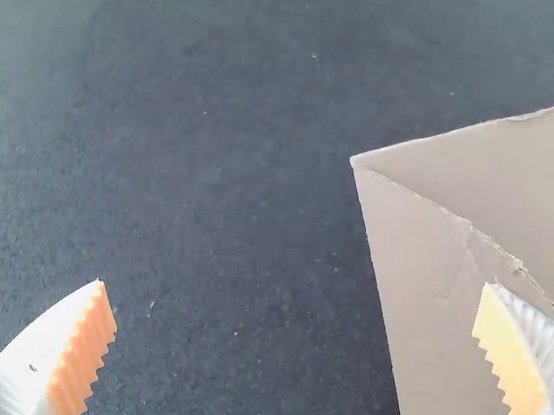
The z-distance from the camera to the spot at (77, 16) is 17 inches.
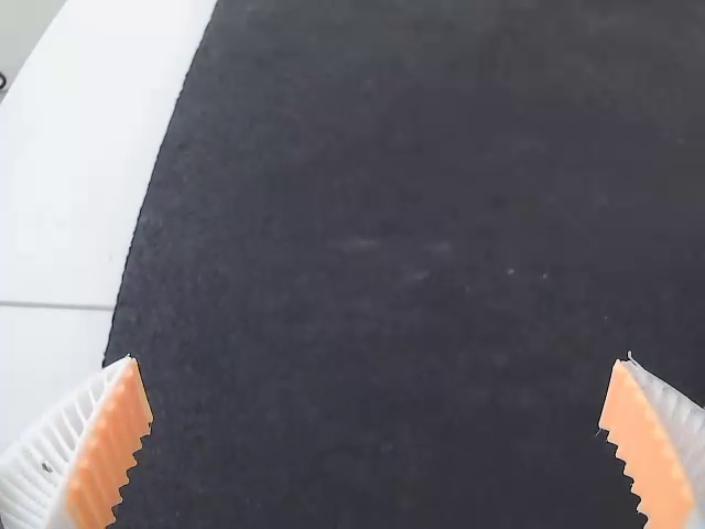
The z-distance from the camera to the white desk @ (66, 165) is 20 inches.
